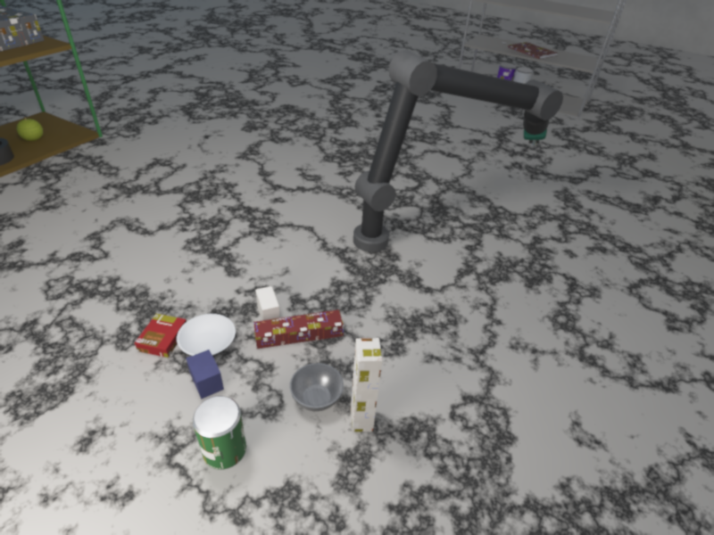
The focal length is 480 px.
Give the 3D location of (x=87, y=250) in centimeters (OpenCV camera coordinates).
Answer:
(-68.2, -4.4, 122.5)

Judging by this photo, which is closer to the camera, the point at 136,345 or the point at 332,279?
the point at 136,345

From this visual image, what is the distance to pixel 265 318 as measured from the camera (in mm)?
1038

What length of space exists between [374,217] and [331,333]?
1.134ft

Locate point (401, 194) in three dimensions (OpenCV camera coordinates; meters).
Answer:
(0.138, -0.227, 1.508)

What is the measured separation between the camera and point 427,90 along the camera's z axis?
1.055 metres

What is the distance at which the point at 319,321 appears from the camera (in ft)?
3.369

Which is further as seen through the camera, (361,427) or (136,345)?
(136,345)

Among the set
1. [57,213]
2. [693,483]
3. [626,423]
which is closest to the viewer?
[693,483]

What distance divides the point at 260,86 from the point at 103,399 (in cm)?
162.5

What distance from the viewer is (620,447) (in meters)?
0.879

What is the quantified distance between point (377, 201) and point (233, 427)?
63.8 centimetres

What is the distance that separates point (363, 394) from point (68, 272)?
813mm

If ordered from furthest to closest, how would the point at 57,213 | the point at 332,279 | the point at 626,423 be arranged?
1. the point at 57,213
2. the point at 332,279
3. the point at 626,423

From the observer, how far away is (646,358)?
41.19 inches

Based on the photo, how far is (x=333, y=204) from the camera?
1.445 m

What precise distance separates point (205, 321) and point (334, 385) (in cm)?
32.2

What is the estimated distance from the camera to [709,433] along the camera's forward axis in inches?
35.83

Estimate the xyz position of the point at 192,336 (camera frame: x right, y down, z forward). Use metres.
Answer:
(-0.347, 0.146, 1.018)

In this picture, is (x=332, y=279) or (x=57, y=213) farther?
(x=57, y=213)

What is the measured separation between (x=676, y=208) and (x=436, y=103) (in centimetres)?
101.7

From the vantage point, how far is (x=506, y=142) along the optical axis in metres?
1.839

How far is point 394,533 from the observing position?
74.6 cm
